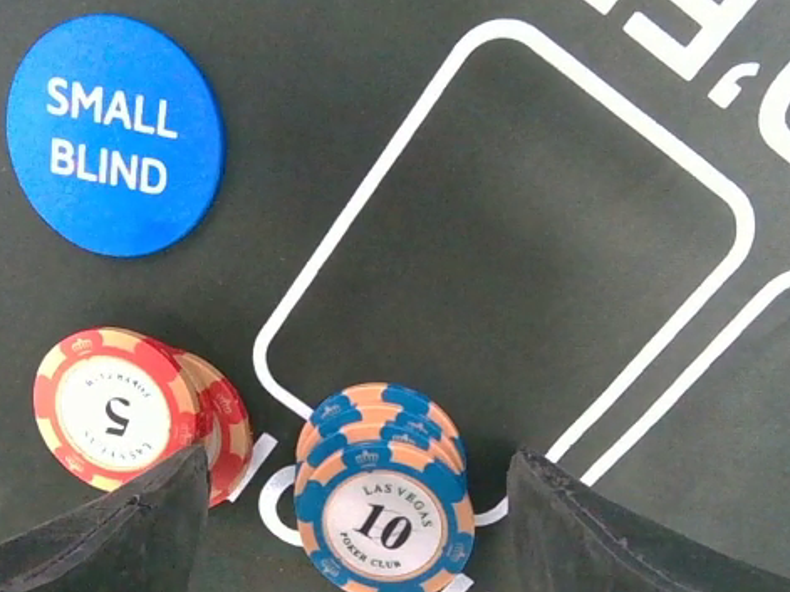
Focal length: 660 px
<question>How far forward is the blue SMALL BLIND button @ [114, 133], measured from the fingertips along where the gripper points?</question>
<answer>~4.7 cm</answer>
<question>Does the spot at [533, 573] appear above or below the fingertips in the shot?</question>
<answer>below</answer>
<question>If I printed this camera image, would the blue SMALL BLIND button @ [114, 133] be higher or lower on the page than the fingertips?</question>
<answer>higher</answer>
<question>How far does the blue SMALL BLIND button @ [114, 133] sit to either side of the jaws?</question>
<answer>left by 5.1 cm</answer>
